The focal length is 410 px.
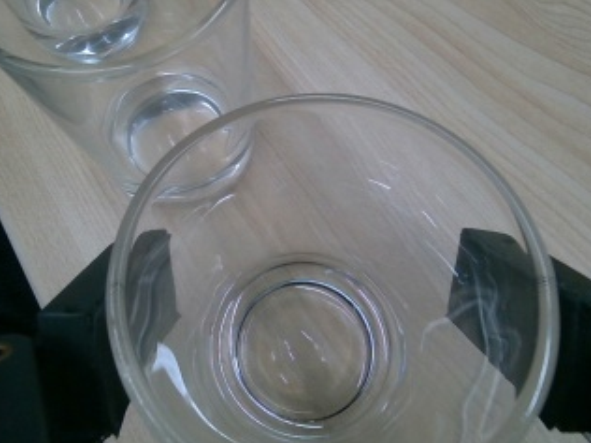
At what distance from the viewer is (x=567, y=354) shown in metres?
0.069

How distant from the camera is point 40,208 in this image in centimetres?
16.4

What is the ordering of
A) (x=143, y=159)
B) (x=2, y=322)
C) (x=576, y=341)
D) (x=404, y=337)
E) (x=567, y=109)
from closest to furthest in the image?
(x=576, y=341), (x=404, y=337), (x=143, y=159), (x=567, y=109), (x=2, y=322)

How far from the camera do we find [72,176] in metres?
0.170

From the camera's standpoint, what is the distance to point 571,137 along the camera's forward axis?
18.5 centimetres

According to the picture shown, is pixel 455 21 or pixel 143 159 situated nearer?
pixel 143 159

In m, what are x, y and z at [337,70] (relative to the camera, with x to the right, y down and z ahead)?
(0.020, -0.072, 0.195)

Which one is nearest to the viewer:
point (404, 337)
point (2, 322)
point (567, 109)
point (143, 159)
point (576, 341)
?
point (576, 341)

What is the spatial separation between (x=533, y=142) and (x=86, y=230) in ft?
0.639

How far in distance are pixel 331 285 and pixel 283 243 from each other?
0.024 metres

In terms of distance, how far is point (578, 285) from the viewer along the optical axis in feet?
0.238

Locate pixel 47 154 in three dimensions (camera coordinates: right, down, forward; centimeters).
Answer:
(-10.9, -3.0, 17.4)

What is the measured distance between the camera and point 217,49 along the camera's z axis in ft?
0.627

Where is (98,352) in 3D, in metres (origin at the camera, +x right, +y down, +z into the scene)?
(-0.032, 0.021, 0.065)

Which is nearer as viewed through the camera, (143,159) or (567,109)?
(143,159)

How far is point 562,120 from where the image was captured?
188mm

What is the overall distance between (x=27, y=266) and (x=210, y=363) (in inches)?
3.39

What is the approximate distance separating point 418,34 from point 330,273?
0.434ft

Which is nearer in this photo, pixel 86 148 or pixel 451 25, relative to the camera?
pixel 86 148

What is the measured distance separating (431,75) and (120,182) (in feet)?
0.491

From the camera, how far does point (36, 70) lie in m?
0.089

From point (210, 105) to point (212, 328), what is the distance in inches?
3.93

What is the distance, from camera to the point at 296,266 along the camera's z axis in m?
0.156
